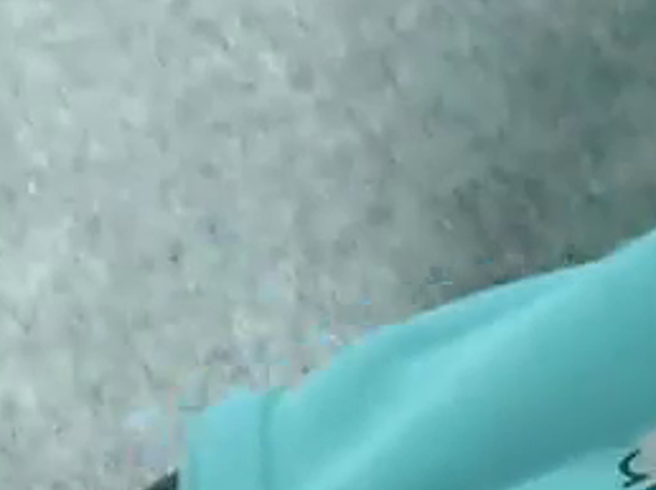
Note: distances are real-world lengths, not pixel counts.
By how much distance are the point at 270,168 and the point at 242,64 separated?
0.030 metres

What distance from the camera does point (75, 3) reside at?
0.314 m

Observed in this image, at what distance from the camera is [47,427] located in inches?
11.33

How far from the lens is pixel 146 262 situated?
290mm

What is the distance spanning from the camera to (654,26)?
0.878 ft

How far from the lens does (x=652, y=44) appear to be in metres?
0.267

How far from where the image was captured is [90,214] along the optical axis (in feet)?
0.978

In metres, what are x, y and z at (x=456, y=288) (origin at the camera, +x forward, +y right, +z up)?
(0.266, 0.030, -0.010)

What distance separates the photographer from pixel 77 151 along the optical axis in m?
0.303

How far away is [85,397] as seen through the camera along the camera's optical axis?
0.941ft

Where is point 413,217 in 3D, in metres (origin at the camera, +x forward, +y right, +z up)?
(0.273, 0.020, 0.007)

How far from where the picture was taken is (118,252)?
293 mm

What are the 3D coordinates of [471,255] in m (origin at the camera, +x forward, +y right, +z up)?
(0.267, 0.033, -0.002)
